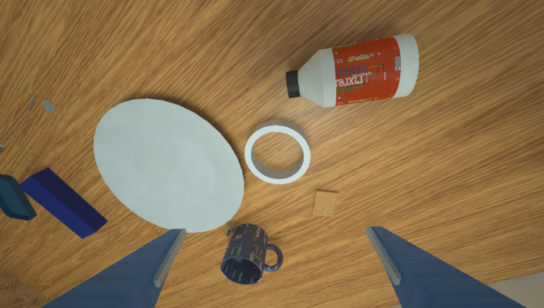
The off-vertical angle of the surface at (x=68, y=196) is 0 degrees.
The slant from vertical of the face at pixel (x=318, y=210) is 90 degrees.
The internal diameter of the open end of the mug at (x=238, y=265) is 0.069m.
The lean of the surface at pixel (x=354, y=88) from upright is 73 degrees.
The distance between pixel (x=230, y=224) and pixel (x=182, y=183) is 0.117m.
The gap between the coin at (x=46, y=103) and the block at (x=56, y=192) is 0.128m.
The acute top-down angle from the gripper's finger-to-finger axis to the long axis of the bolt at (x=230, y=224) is 73 degrees.
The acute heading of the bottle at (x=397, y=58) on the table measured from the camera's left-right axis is 10 degrees.
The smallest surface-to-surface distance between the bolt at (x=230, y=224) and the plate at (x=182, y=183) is 0.014m.
